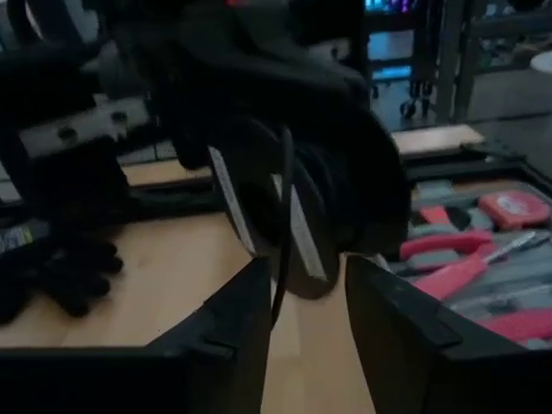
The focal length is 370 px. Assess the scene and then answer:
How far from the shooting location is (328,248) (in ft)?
0.370

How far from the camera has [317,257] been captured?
0.377 feet

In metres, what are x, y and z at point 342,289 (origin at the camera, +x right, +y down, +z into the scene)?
(0.062, 0.078, 0.352)

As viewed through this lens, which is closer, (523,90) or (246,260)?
(246,260)

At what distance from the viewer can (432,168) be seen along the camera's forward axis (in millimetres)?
495

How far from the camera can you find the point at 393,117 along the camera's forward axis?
8.619ft

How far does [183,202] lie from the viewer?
19.20 inches

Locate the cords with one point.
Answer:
(286, 219)

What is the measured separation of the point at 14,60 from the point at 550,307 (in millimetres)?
363

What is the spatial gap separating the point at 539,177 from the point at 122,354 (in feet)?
1.703

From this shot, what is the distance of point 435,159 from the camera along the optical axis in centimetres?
50.8

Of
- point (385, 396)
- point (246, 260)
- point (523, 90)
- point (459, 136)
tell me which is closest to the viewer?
point (385, 396)

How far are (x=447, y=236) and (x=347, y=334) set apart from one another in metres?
0.142

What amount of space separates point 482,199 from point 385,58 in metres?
2.465

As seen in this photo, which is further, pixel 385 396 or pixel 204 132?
pixel 204 132

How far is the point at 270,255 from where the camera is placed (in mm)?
131

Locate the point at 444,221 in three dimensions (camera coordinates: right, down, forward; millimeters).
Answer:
(177, 15, 392)

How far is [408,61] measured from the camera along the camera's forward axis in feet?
8.196
